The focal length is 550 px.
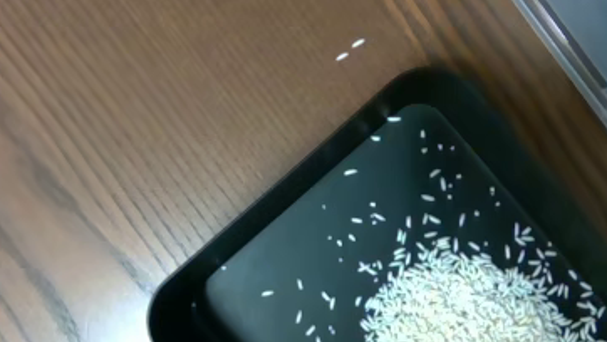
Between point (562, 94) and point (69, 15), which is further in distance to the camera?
point (69, 15)

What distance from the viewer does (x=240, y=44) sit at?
29.1 centimetres

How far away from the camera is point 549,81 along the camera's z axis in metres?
0.276

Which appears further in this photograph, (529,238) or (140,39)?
(140,39)

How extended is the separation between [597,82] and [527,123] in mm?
40

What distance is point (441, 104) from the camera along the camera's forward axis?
0.276 m

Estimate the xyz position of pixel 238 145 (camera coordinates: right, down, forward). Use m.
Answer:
(-0.033, -0.013, 0.290)

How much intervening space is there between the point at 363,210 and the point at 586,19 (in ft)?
0.474

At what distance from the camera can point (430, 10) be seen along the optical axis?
28.3 cm

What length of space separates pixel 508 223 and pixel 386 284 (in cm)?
7.0

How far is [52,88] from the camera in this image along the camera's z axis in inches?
11.82

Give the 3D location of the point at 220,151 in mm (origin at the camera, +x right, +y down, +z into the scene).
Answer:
(-43, -10, 291)

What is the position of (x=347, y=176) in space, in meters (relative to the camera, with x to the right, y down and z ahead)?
(0.023, 0.003, 0.281)

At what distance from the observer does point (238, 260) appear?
285mm

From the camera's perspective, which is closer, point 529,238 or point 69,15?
point 529,238

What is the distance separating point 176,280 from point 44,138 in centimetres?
10.7

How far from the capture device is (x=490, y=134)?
0.270 meters

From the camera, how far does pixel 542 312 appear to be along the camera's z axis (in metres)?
0.270

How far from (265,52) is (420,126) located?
0.290 ft

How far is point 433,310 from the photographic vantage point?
0.901ft

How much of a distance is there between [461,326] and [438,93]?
0.394ft
